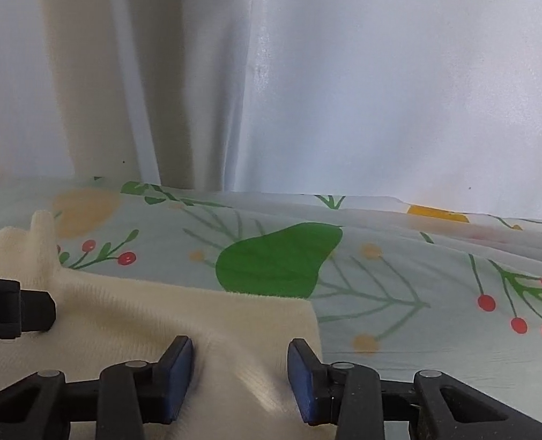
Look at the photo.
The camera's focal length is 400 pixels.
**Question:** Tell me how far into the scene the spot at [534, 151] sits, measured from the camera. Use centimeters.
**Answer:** 28.5 centimeters from the camera.

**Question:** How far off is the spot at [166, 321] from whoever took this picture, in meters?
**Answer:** Depth: 0.148 meters.

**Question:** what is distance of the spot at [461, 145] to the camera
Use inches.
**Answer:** The depth is 11.8 inches.

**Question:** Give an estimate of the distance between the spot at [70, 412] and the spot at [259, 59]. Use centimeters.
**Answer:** My estimate is 26.0 centimeters.

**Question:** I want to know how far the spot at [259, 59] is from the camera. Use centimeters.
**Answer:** 27.5 centimeters from the camera.

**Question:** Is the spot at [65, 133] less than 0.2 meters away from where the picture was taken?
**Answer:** no

